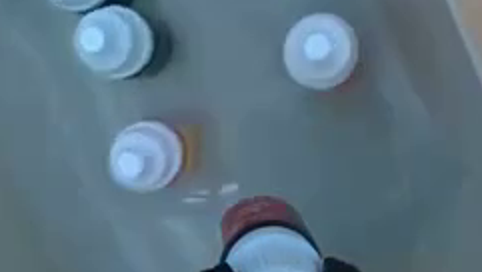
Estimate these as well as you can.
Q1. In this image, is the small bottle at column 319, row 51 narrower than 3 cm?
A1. Yes.

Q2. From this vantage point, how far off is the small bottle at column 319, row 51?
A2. The camera depth at the small bottle at column 319, row 51 is 15.5 cm.

